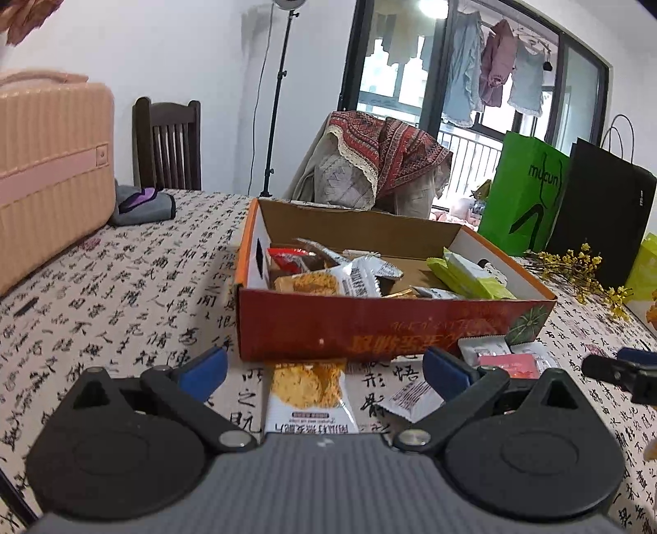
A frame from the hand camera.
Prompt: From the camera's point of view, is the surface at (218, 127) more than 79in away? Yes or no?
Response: no

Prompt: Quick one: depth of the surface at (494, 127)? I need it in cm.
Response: 322.1cm

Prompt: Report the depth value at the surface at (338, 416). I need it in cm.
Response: 19.3cm

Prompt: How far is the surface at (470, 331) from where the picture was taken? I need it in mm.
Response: 257mm

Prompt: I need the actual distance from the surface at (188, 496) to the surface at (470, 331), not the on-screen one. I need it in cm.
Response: 26.9cm

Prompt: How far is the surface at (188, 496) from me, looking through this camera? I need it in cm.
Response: 3.9cm

